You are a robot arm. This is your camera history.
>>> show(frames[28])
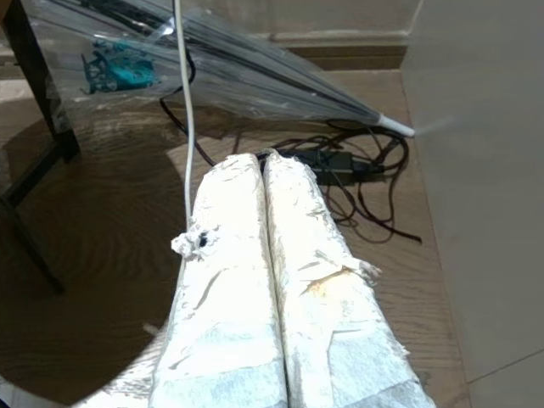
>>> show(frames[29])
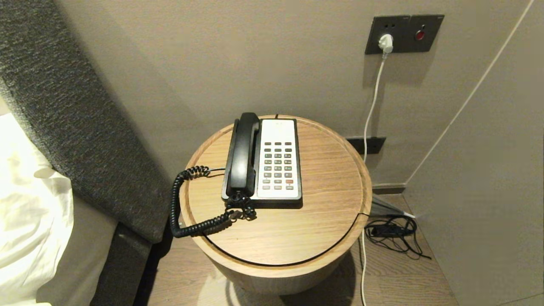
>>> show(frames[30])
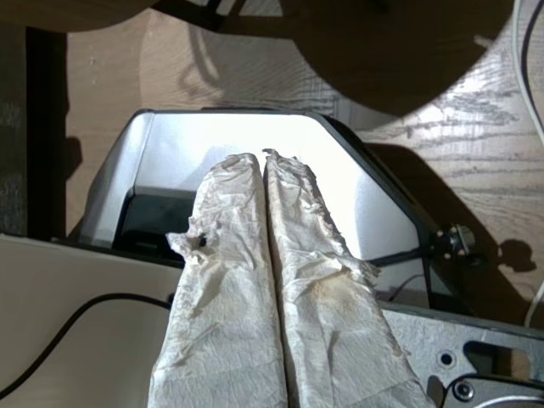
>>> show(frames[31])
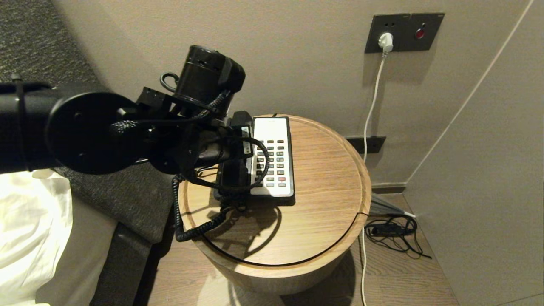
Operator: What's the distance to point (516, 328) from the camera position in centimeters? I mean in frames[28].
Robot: 57.5
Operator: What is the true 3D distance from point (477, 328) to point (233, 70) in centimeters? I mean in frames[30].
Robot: 65.2
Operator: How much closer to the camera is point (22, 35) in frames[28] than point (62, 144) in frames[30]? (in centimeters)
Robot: 43.9
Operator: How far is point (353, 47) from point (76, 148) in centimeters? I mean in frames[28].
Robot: 45.4
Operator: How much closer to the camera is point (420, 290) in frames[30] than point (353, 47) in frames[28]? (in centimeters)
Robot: 30.5
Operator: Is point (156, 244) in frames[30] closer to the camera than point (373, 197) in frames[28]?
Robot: yes
